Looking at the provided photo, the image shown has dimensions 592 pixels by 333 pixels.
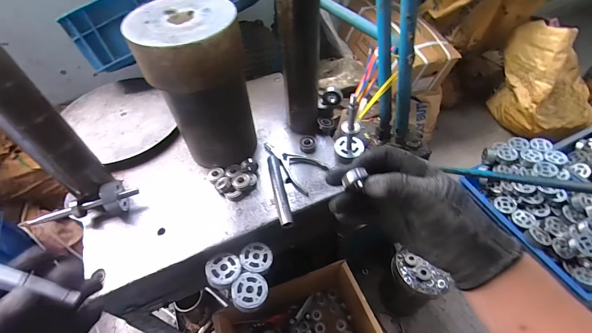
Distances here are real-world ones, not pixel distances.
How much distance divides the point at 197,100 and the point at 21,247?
72.1 centimetres

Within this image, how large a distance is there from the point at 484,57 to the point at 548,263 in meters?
0.899

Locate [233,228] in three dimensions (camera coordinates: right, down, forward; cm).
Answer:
(-10.0, 9.9, 48.1)

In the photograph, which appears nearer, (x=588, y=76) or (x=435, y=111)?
(x=435, y=111)

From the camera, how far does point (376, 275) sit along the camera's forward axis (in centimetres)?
87.6

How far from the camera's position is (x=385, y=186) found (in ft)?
0.929

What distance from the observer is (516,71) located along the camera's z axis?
1.034m

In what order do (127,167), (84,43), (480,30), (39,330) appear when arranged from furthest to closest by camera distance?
(480,30)
(84,43)
(127,167)
(39,330)

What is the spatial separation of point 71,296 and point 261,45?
0.769 meters

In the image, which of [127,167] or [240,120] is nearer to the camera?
[240,120]

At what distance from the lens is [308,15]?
1.475 feet

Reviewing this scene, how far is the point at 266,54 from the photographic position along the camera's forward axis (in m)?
0.882

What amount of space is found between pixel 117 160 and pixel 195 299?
1.316 feet

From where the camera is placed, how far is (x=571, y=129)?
1.063 m

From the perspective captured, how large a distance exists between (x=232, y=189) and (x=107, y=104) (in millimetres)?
388

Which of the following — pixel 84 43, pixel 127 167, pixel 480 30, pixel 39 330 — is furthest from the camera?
pixel 480 30

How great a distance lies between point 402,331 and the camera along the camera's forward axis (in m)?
0.777

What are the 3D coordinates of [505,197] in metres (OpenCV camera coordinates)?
(0.589, 0.087, 0.844)

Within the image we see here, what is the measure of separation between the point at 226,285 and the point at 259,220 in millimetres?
108

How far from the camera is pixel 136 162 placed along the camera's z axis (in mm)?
576

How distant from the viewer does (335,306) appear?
795 mm

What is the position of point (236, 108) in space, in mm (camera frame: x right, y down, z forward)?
(-97, -94, 493)

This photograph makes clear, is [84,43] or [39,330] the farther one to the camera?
[84,43]
